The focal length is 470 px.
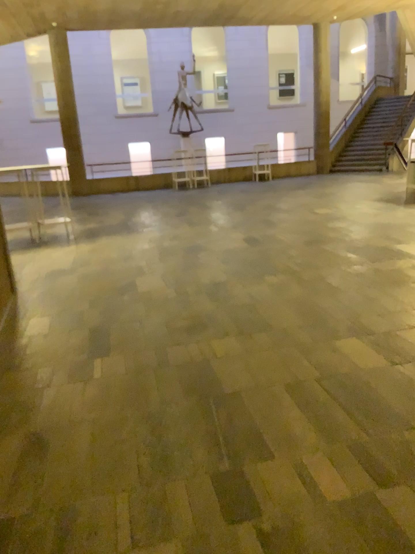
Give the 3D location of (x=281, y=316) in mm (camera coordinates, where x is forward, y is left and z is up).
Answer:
(3752, -600, -363)

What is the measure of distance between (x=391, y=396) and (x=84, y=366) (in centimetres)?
191

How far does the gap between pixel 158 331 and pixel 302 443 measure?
1683 mm

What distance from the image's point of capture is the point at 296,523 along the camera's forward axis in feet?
5.69

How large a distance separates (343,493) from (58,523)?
3.71ft

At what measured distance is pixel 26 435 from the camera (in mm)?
2408

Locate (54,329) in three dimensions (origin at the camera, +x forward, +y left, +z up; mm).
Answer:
(3799, 1245, -473)

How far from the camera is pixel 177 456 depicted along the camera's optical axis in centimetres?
215

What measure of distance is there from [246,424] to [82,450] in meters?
0.82

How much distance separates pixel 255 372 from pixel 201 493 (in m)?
1.05

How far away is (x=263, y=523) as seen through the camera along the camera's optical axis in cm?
175

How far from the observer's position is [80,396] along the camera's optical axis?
2.74m

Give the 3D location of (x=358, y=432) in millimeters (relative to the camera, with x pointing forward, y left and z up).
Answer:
(2221, -726, -771)

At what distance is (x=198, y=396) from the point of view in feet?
8.69

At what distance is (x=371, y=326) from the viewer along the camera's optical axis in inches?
135

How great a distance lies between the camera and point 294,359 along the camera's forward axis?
9.88 feet

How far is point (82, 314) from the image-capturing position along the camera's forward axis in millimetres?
4102

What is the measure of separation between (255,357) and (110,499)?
1.41 m
